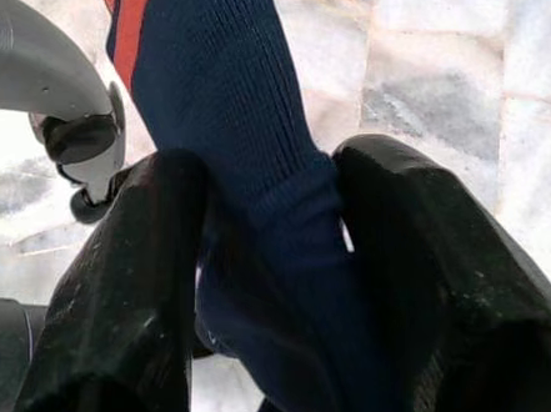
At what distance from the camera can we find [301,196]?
0.078 metres

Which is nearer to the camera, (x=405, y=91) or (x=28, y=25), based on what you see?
(x=28, y=25)

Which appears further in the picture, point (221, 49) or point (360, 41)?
point (360, 41)

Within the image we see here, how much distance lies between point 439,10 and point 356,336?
3.260 feet

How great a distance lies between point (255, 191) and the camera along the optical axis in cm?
8.0

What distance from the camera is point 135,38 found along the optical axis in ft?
0.315

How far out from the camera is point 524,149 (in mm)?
868

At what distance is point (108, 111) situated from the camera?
0.494m

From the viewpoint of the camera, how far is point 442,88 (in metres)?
0.904

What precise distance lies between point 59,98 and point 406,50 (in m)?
0.691

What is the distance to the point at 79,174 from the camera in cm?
56.5

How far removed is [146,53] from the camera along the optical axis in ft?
0.309

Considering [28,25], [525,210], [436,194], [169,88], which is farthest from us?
[525,210]

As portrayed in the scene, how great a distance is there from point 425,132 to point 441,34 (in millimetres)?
200

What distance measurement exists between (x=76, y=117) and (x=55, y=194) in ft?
1.461

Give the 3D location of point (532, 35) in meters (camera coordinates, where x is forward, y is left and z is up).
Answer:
(0.923, -0.459, 0.306)

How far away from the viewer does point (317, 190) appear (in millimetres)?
78

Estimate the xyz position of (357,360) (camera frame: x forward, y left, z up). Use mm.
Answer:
(74, -12, -22)

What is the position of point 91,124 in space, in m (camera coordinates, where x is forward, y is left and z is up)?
(0.484, 0.181, 0.081)

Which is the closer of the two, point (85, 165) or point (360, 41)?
point (85, 165)

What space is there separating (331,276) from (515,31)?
1003 millimetres

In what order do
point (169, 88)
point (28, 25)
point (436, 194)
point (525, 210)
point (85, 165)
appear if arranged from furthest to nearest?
point (525, 210), point (85, 165), point (28, 25), point (169, 88), point (436, 194)

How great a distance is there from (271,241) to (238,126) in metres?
0.019
